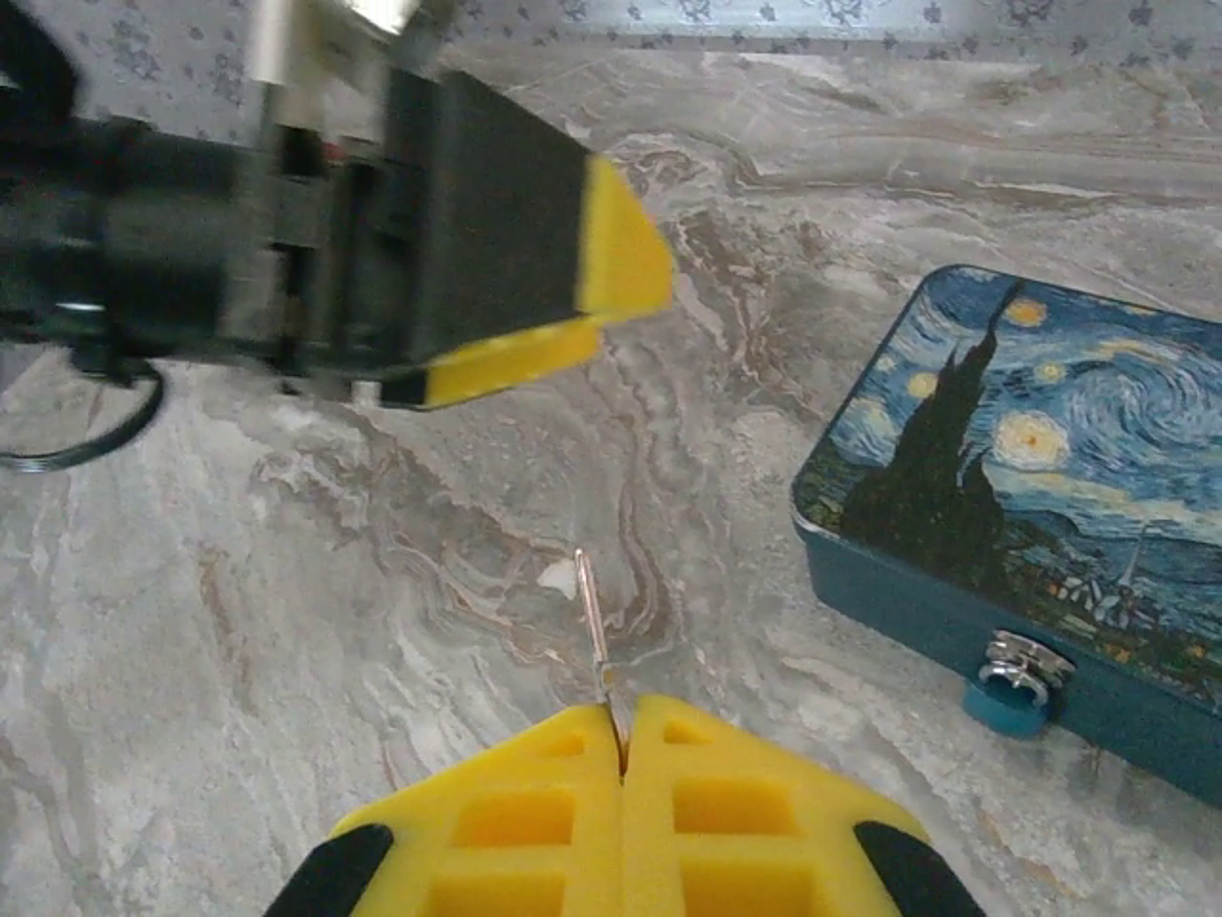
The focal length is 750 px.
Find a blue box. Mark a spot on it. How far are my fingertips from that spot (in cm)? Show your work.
Where the fingertips would meet: pixel (622, 741), depth ≈ 9.3 cm
Blue box: pixel (1007, 497), depth ≈ 23.4 cm
Ahead = object depth - fingertip depth = 23.4 - 9.3 = 14.1 cm
Right of the fingertips ≈ 12.3 cm
Down from the fingertips ≈ -2.3 cm
Straight-line distance = √(ahead² + right² + down²) = √(14.1² + 12.3² + (-2.3)²) = 18.9 cm
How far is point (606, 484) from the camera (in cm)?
37.3
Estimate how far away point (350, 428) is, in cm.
44.8
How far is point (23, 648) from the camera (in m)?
0.427
